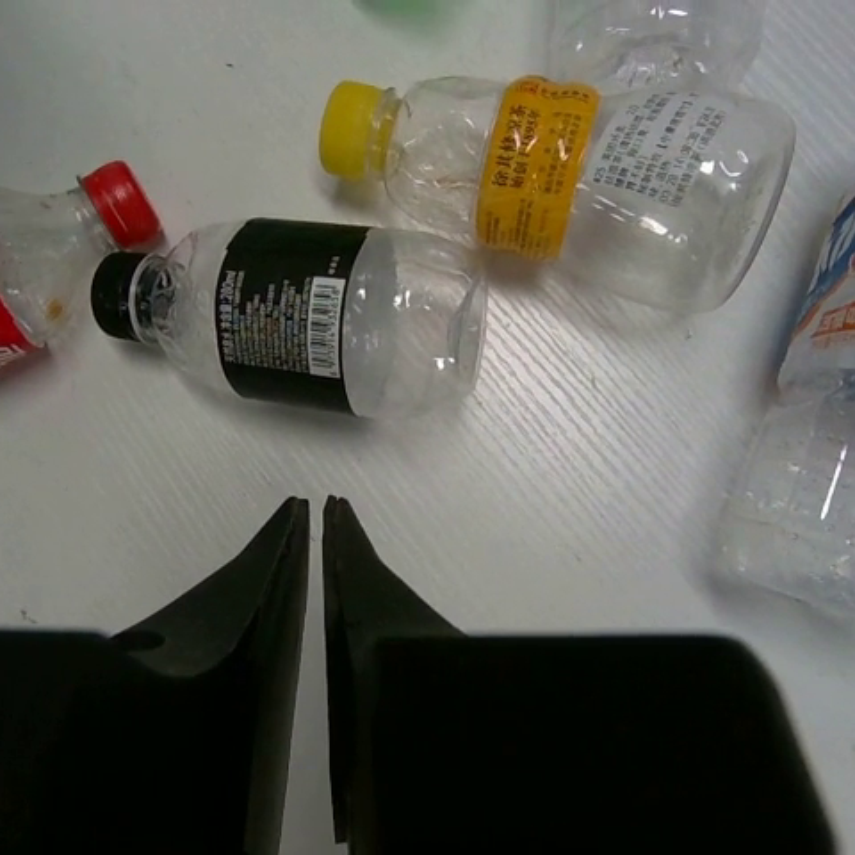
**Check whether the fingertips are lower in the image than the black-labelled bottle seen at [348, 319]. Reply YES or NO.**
YES

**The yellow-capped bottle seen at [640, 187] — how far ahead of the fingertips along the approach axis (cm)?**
10.2 centimeters

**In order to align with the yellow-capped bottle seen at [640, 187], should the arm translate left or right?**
right

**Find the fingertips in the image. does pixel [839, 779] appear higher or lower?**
lower

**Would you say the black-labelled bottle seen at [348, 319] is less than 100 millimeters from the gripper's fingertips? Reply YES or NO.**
YES

